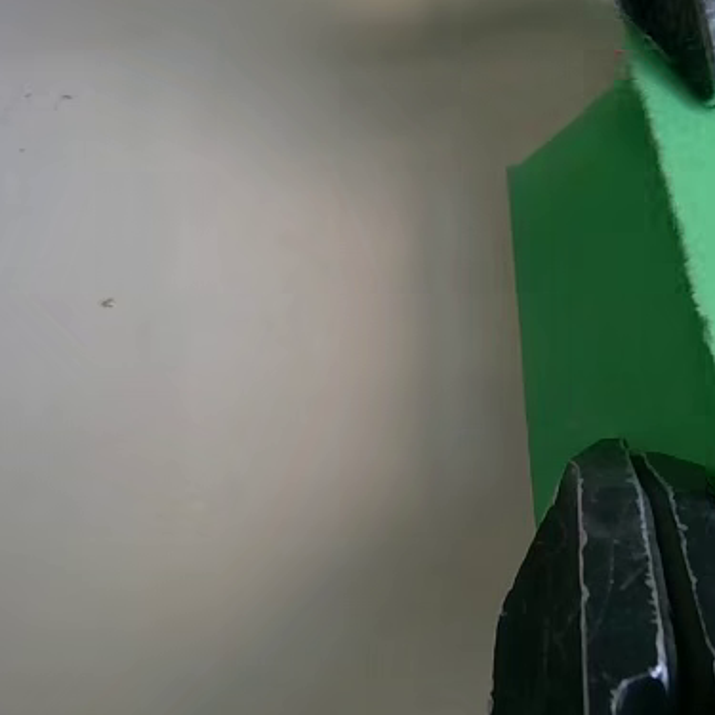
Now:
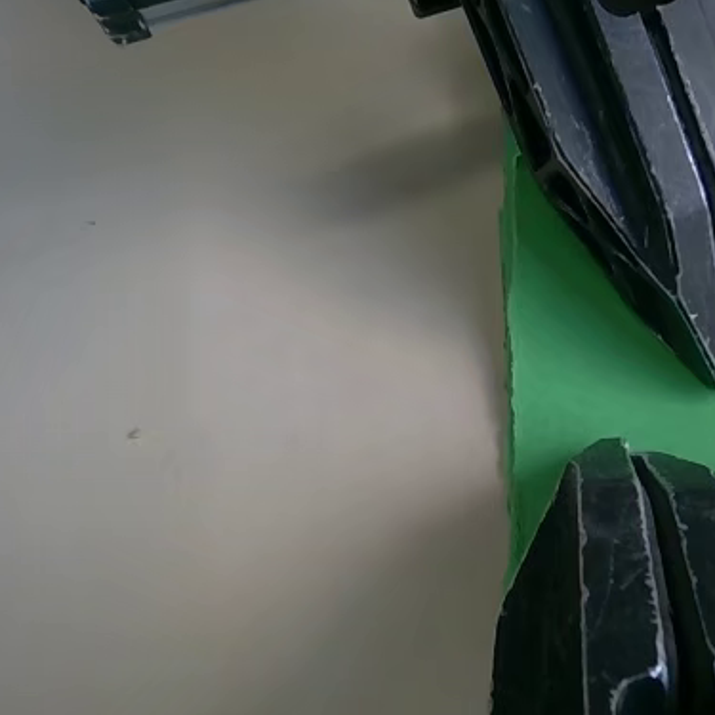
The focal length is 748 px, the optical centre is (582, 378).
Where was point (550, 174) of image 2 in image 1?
moved
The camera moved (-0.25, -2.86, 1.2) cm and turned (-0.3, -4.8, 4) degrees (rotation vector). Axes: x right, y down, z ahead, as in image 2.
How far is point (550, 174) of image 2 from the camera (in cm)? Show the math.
In image 1: it moved, so can't triangulate
Depth by eye ~ 10.4 cm
